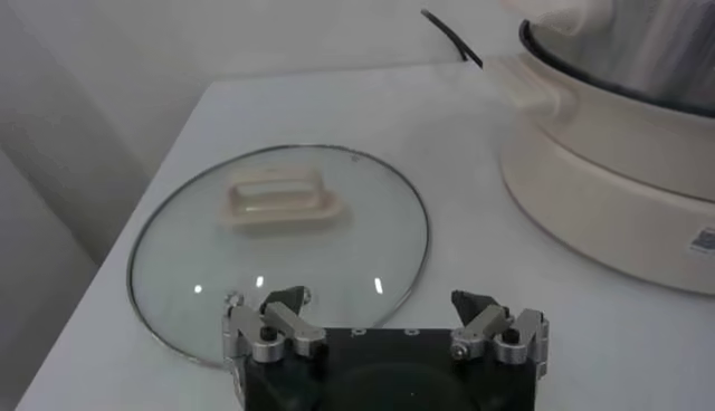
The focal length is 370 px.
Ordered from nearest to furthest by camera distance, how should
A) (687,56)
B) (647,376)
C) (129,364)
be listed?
(687,56), (647,376), (129,364)

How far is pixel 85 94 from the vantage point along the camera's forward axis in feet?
1.981

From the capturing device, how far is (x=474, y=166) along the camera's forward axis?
409mm

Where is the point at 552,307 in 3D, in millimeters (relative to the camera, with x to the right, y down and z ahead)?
(147, 76, 278)

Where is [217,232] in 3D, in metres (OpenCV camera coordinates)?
(-0.133, 0.024, 0.344)

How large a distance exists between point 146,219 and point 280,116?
0.740 ft

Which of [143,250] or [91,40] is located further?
[91,40]

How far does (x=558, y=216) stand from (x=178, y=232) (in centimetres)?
34.2

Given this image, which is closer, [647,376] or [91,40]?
[647,376]

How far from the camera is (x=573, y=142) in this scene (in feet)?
0.883

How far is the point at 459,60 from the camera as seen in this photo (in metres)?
0.630

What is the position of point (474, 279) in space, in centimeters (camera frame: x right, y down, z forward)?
(9.4, 5.9, 30.0)

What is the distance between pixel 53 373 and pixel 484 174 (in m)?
0.410

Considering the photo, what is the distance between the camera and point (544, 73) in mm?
264

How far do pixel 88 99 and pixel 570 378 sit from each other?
0.759 meters

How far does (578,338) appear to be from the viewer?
25.9 centimetres

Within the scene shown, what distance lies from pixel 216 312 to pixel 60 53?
54.8 centimetres

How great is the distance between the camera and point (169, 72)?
0.596 m

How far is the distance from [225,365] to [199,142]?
31.9 cm

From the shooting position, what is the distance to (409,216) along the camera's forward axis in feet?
1.142

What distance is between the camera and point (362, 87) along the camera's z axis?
1.863ft

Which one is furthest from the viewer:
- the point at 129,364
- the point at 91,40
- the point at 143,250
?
the point at 91,40

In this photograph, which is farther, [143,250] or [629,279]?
[143,250]
